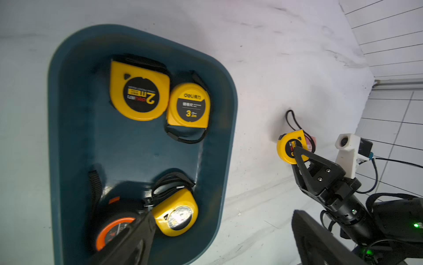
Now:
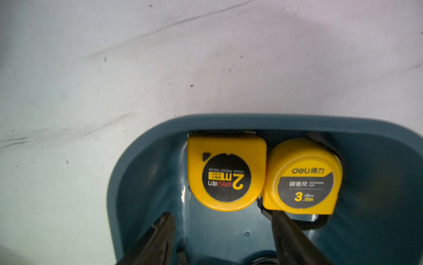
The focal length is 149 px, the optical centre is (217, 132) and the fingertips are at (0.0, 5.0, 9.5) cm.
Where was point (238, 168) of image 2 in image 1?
[150, 89]
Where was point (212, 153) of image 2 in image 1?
[132, 75]
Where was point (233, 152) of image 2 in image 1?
[147, 77]
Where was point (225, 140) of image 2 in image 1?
[141, 69]
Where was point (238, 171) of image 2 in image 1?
[150, 91]
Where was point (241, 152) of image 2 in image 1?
[153, 79]
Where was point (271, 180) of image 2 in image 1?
[172, 100]
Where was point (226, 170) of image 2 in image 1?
[142, 89]
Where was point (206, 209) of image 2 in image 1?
[120, 130]
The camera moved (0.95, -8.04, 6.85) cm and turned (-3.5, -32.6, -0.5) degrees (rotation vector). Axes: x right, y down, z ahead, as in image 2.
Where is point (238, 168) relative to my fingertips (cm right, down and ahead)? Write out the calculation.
Same point in image 1: (150, 89)
Lens distortion: small
With the camera's turn undone = (150, 89) rotated by (3.5, 32.6, 0.5) degrees = (239, 82)
Shift in y = 82 - 168 = -86 px
Pixels from centre = 82 - 132 = -50 px
Depth = (focal length * move down - pixels from centre * move ahead) / shift = (149 * (-8.04) - (-50) * 6.85) / (-86) = (-1197.96 - (-342.5)) / (-86) = -855.46 / (-86) = 9.9 cm
Right of the camera ≈ 1.4 cm
Down from the camera ≈ 2.2 cm
From the fingertips = (right, down, depth) - fingertips = (1.4, 2.2, 9.9) - (0.0, 5.0, 9.5) = (1.4, -2.8, 0.4) cm
Between the fingers? no
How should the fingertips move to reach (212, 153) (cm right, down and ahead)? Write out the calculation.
Same point in image 1: (132, 75)
Lens distortion: small
With the camera's turn undone = (132, 75) rotated by (3.5, 32.6, 0.5) degrees = (224, 72)
Shift in y = 72 - 153 = -81 px
Pixels from centre = 72 - 132 = -60 px
Depth = (focal length * move down - pixels from centre * move ahead) / shift = (149 * (-8.04) - (-60) * 6.85) / (-81) = (-1197.96 - (-411)) / (-81) = -786.96 / (-81) = 9.7 cm
Right of the camera = (x - centre x) * depth / focal length = (212 - 217) * 9.7 / 149 = -0.3 cm
Down from the camera = (y - centre y) * depth / focal length = (153 - 132) * 9.7 / 149 = 1.4 cm
From the fingertips = (right, down, depth) - fingertips = (-0.3, 1.4, 9.7) - (0.0, 5.0, 9.5) = (-0.3, -3.6, 0.2) cm
Between the fingers? no
